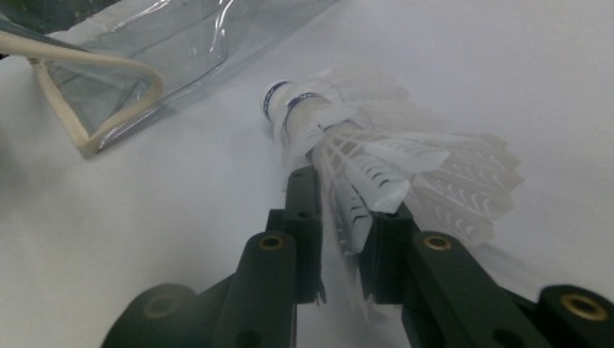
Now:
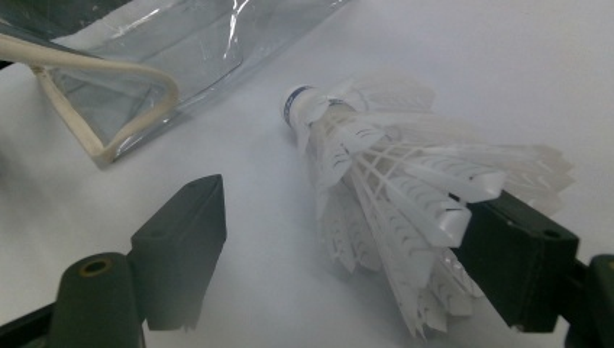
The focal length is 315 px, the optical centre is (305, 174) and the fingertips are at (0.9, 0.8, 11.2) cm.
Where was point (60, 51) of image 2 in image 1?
[52, 45]
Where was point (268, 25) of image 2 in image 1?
[254, 23]
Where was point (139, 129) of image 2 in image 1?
[125, 121]
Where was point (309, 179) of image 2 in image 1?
[281, 166]
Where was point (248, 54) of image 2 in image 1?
[233, 51]
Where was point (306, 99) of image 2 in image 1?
[284, 93]
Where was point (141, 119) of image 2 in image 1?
[126, 111]
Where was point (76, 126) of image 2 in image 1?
[64, 117]
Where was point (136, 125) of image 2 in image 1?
[122, 117]
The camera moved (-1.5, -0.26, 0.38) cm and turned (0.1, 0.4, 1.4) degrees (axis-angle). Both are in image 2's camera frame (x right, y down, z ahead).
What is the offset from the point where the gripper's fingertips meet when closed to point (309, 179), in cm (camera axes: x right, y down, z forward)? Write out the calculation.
In image 1: (281, 166)
Lens distortion: small
Without the rotation = (281, 166) rotated by (-0.1, -0.4, -1.4) degrees = (279, 167)
Parallax in x = 279 − 309 = -30 px
Pixels from centre = 279 − 305 = -26 px
Depth = (focal length × move right − pixels from centre × move ahead) / parallax = (315 × (-1.5) − (-26) × 0.38) / (-30) = (-472.5 − (-9.88)) / (-30) = -462.62 / (-30) = 15.4 cm
Right of the camera = (x − centre x) × depth / focal length = (309 − 305) × 15.4 / 315 = 0.2 cm
Down from the camera = (y − centre y) × depth / focal length = (179 − 174) × 15.4 / 315 = 0.2 cm
Offset = (right, down, depth) − fingertips = (0.2, 0.2, 15.4) − (0.9, 0.8, 11.2) = (-0.7, -0.6, 4.2) cm
Would the fingertips close on that exact spot? no
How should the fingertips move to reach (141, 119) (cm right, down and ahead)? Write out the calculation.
In image 1: (126, 111)
Lens distortion: small
Without the rotation = (126, 111) rotated by (-0.1, -0.4, -1.4) degrees = (122, 116)
Parallax in x = 122 − 141 = -19 px
Pixels from centre = 122 − 305 = -183 px
Depth = (focal length × move right − pixels from centre × move ahead) / parallax = (315 × (-1.5) − (-183) × 0.38) / (-19) = (-472.5 − (-69.54)) / (-19) = -402.96 / (-19) = 21.2 cm
Right of the camera ≈ -11.2 cm
Down from the camera ≈ -3.7 cm
Offset = (right, down, depth) − fingertips = (-11.2, -3.7, 21.2) − (0.9, 0.8, 11.2) = (-12.1, -4.5, 10.0) cm
Would the fingertips close on that exact spot? no
